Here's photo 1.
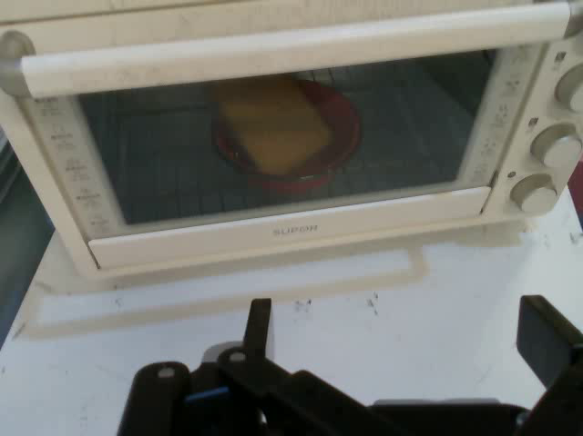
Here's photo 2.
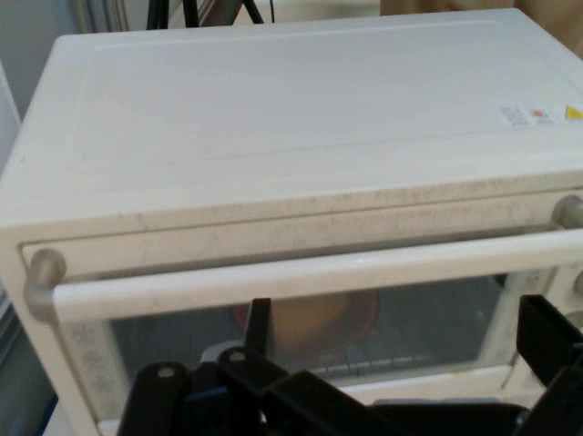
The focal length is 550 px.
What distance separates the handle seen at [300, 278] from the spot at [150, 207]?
108 mm.
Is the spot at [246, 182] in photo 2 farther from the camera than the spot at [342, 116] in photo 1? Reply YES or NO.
NO.
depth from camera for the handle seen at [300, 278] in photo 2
333 mm.
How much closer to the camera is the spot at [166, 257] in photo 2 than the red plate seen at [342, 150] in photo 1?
103 mm.
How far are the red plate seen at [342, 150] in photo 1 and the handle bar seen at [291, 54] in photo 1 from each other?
159 mm.
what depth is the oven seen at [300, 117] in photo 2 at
449 mm.
